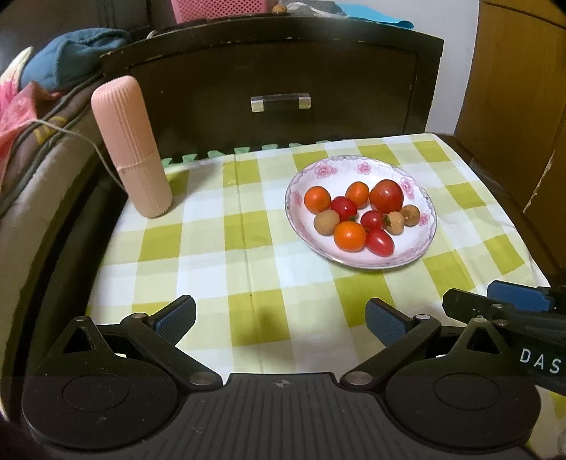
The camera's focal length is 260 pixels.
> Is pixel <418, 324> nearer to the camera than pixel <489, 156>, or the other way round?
pixel <418, 324>
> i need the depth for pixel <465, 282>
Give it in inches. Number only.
10.0
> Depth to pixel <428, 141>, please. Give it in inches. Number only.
16.2
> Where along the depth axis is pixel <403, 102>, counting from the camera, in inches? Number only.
14.8
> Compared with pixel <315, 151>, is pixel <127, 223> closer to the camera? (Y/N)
Y
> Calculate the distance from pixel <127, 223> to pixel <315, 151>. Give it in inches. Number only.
12.1
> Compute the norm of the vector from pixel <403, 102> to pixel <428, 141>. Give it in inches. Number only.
3.6
